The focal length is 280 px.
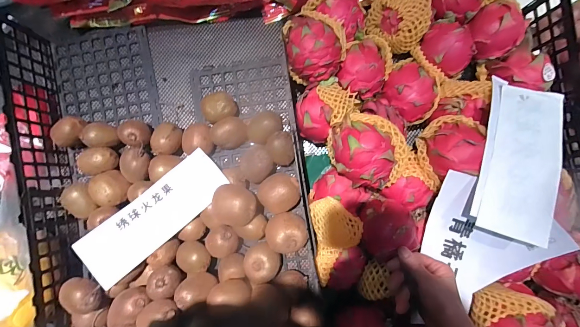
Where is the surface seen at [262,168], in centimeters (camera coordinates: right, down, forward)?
(-4.8, 0.8, 49.4)

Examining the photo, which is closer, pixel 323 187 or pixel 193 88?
pixel 323 187

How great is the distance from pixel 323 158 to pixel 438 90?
0.235 meters

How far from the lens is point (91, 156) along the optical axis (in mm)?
508

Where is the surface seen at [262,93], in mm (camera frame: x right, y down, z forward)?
(-56, -141, 569)

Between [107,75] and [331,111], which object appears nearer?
[331,111]

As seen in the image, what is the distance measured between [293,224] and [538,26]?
0.572 m

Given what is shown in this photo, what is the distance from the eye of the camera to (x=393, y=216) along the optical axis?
43.5cm

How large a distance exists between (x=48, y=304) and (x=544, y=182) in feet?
2.511

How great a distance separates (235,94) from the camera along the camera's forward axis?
0.568 m

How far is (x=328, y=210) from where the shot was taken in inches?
16.93

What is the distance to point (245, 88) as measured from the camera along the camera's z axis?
1.869 feet

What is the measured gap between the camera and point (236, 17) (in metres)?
0.578

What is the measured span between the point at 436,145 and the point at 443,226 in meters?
0.130

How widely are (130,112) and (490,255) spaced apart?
0.692 metres

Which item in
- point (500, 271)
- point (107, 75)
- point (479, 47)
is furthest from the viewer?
point (107, 75)

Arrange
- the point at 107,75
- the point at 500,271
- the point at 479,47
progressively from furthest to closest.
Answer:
1. the point at 107,75
2. the point at 479,47
3. the point at 500,271

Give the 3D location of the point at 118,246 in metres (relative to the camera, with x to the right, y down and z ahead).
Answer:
(-0.280, 0.136, 0.463)

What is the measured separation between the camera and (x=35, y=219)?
1.511ft

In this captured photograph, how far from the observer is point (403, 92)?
488 millimetres

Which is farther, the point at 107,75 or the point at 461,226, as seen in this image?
the point at 107,75

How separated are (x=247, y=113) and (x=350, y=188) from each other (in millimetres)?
255

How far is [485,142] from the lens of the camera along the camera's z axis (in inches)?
16.63
